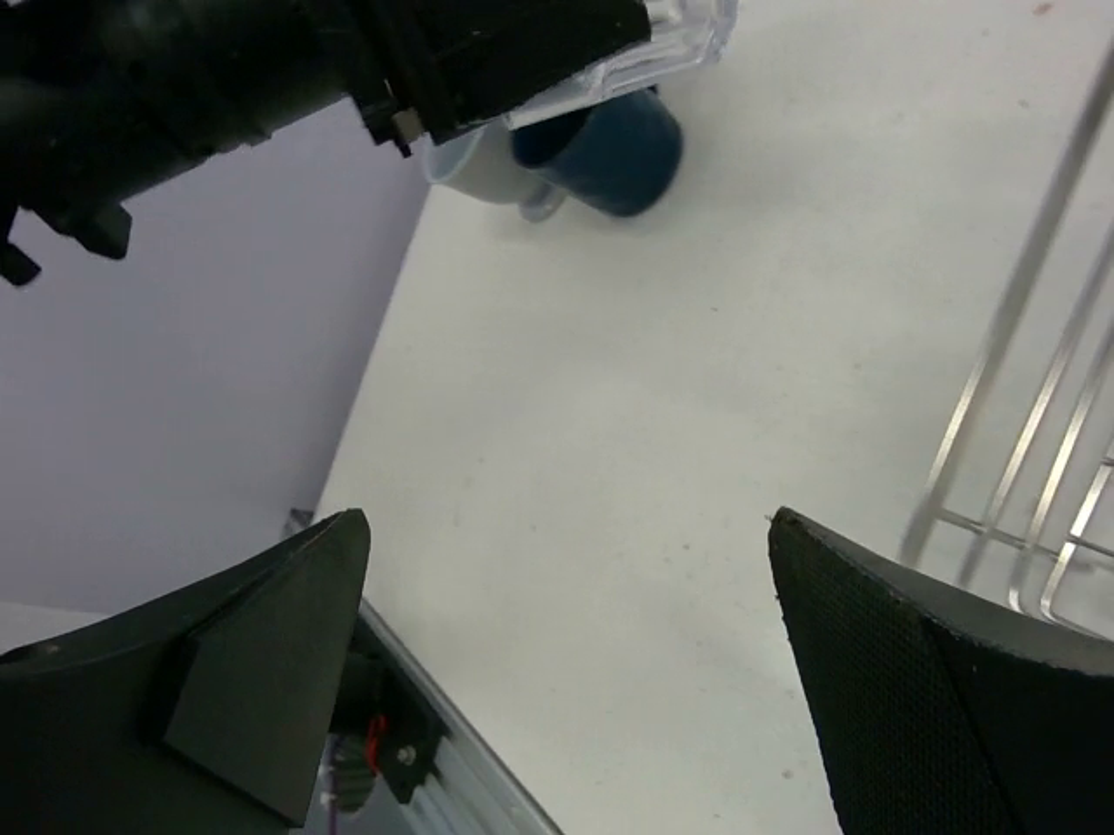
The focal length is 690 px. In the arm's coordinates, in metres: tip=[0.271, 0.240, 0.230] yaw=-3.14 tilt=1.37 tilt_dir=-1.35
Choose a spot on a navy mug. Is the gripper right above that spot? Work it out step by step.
Navy mug: pixel (610, 148)
Spot straight below the gripper: (940, 607)
Gap right in the image: about -0.114 m
Gap up in the image: about 0.283 m
Image right, in the arm's axes = (cos(yaw), sin(yaw)) = (cos(-3.14), sin(-3.14)) = (-1.000, -0.002)
Image up, in the arm's axes = (-sin(yaw), cos(yaw)) = (0.002, -1.000)
Move = gap right * image right + gap up * image up = -0.114 * (-1.000, -0.002) + 0.283 * (0.002, -1.000) = (0.115, -0.283) m
New position = tip + move = (0.271, 0.240) + (0.115, -0.283) = (0.386, -0.043) m
Distance to move = sqrt(0.115^2 + (-0.283)^2) = 0.305 m
Lined up (within 0.02 m)? 0.305 >= 0.02, so no
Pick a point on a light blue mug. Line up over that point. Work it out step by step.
Light blue mug: pixel (470, 171)
Spot straight below the gripper: (940, 607)
Gap right in the image: about -0.229 m
Gap up in the image: about 0.326 m
Image right, in the arm's axes = (cos(yaw), sin(yaw)) = (cos(-3.14), sin(-3.14)) = (-1.000, -0.002)
Image up, in the arm's axes = (-sin(yaw), cos(yaw)) = (0.002, -1.000)
Move = gap right * image right + gap up * image up = -0.229 * (-1.000, -0.002) + 0.326 * (0.002, -1.000) = (0.230, -0.326) m
New position = tip + move = (0.271, 0.240) + (0.230, -0.326) = (0.501, -0.086) m
Distance to move = sqrt(0.230^2 + (-0.326)^2) = 0.399 m
Lined up before the move (within 0.02 m)? 0.399 >= 0.02, so no
